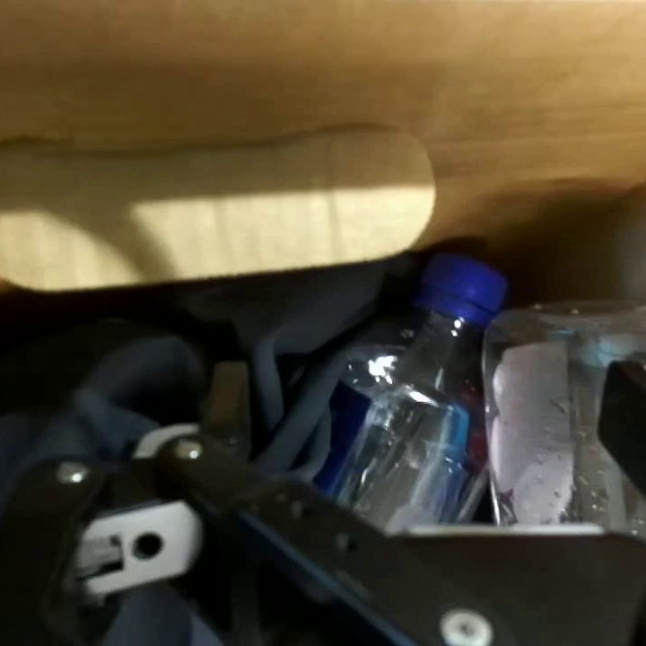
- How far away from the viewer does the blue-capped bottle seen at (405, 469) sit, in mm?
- 205mm
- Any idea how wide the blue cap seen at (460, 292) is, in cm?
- 3cm
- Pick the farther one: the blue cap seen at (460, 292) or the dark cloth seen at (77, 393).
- The blue cap
